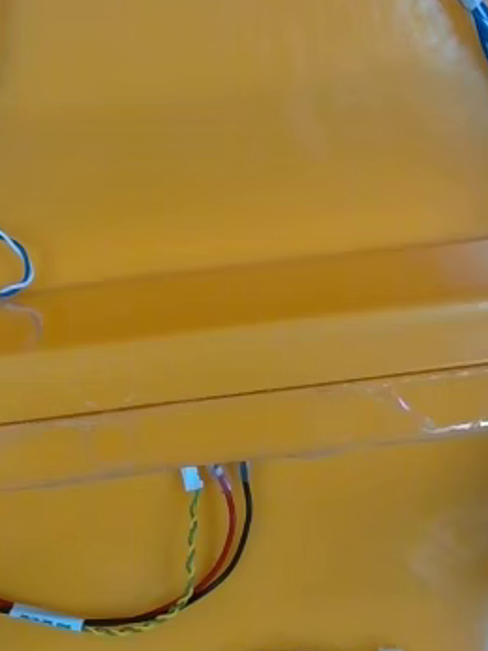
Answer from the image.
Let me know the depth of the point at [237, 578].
23.9 cm.
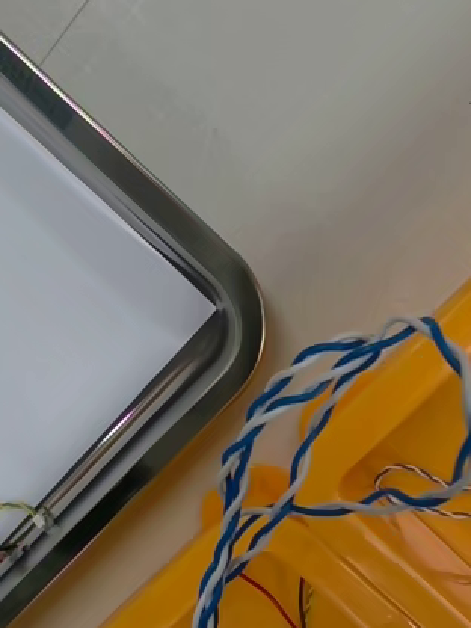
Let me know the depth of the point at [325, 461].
19.7 cm.
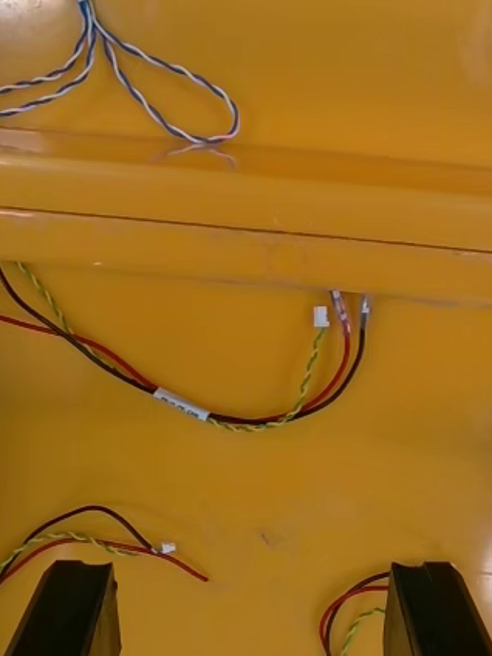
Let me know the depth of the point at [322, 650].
29.5 cm.
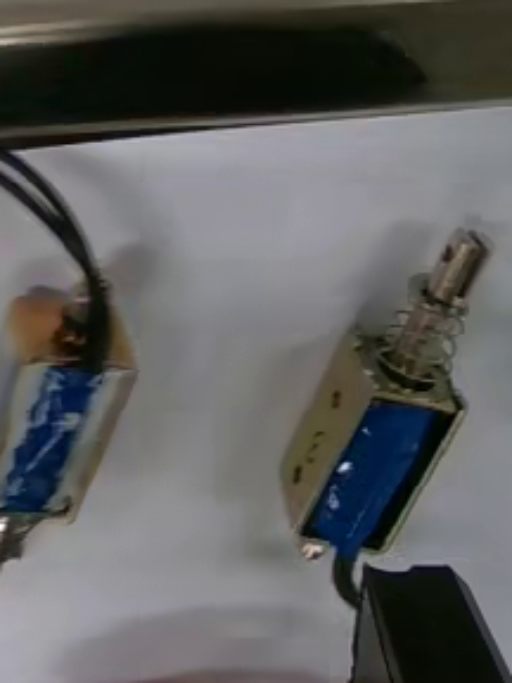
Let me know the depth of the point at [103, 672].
17.9 cm.
